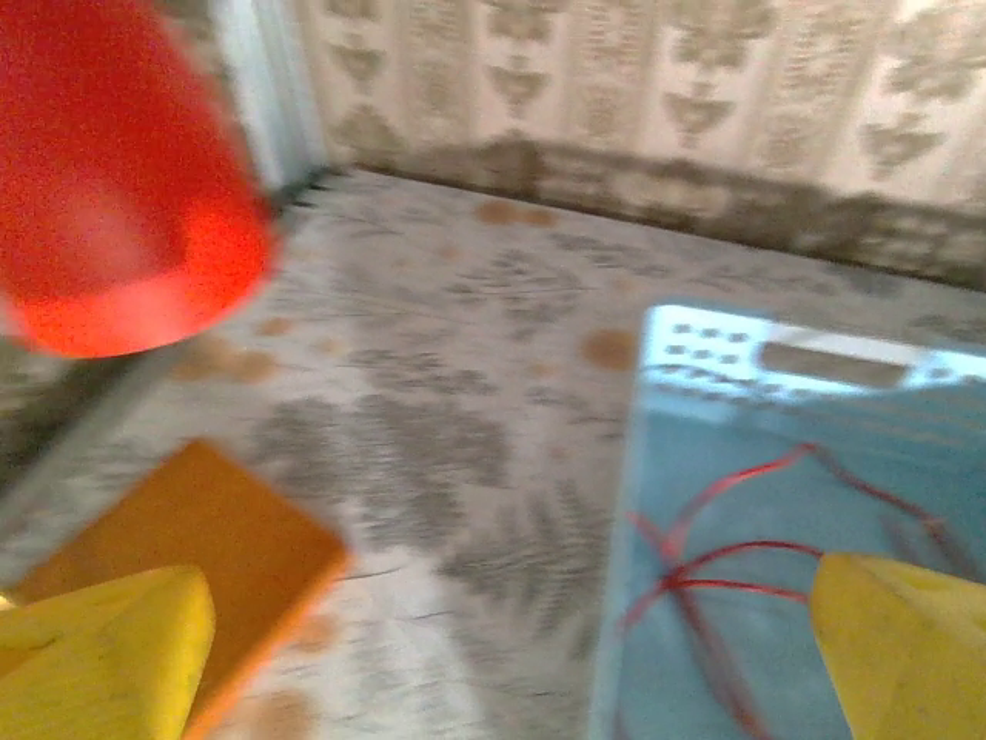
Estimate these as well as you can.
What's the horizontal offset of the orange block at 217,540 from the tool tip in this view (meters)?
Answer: Left: 0.143m.
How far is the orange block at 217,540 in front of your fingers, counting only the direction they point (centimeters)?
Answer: Roughly 16.2cm.
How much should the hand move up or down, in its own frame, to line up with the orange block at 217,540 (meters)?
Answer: Down: 0.135m.
